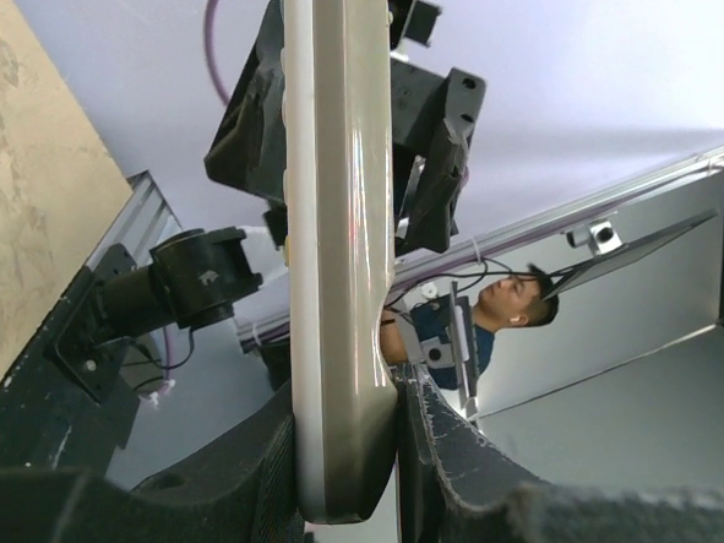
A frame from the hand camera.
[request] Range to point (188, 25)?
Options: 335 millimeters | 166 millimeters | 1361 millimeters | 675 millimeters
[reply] 675 millimeters
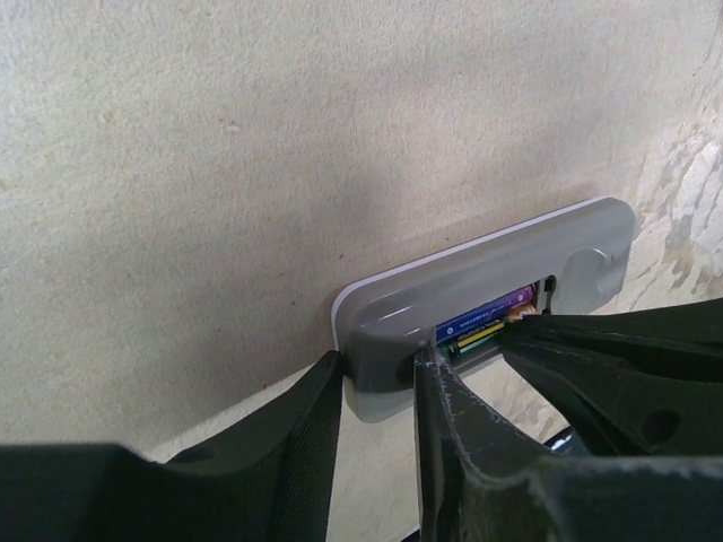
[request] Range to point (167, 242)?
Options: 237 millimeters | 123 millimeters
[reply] 123 millimeters
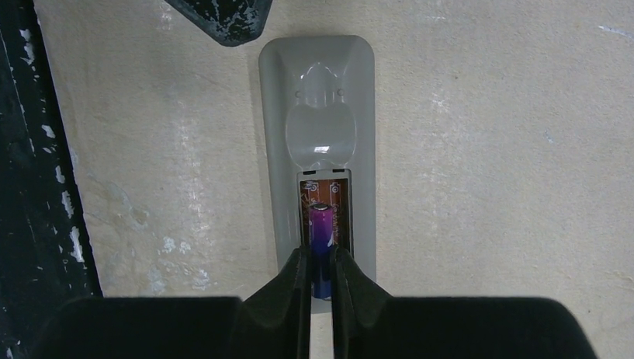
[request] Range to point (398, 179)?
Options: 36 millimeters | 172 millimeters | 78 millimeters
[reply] 172 millimeters
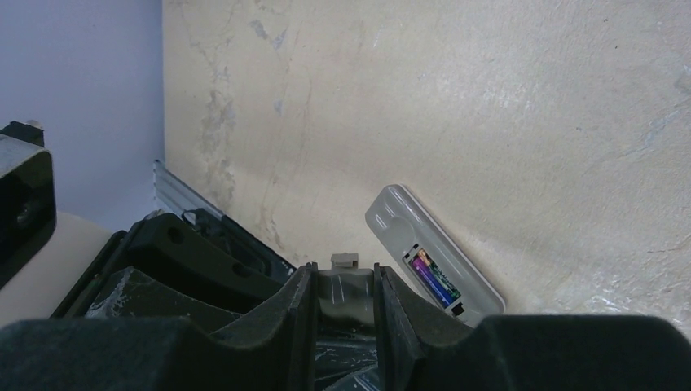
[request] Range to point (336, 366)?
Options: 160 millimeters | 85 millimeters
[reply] 160 millimeters
